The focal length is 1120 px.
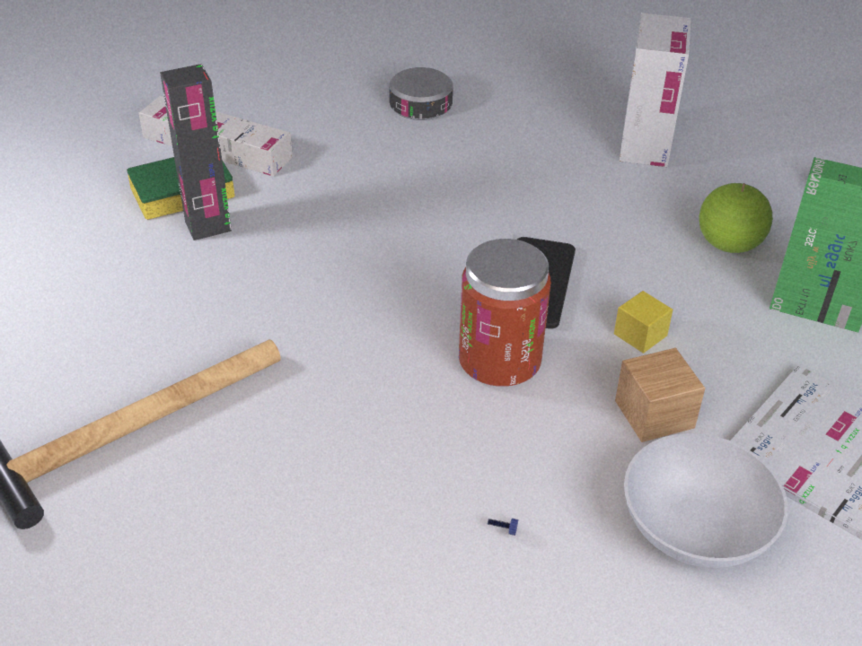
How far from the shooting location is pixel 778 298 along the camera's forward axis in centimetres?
119.8

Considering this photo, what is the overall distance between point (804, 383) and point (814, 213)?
17.1cm

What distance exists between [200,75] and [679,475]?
63.2cm

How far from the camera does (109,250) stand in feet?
4.167

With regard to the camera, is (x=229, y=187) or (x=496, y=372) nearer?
(x=496, y=372)

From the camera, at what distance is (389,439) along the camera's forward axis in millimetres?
1067

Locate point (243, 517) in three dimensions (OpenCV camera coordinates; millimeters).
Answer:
(-167, 173, 997)

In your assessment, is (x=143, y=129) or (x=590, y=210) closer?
(x=590, y=210)

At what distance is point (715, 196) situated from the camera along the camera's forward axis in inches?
49.35

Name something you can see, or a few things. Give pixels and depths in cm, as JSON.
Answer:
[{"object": "can", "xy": [420, 93], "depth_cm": 146.2}, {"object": "jar", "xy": [504, 311], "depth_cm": 104.5}]

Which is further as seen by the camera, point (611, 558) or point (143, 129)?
point (143, 129)

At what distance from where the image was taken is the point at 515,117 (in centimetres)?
148.9

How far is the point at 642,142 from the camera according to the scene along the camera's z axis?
1.390 m

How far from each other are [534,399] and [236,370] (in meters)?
0.296

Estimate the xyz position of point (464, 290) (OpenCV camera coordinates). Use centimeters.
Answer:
(3.2, -3.1, 106.5)

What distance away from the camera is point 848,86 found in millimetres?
1559

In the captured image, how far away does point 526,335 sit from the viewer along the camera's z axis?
107.2cm

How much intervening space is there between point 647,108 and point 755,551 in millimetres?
625
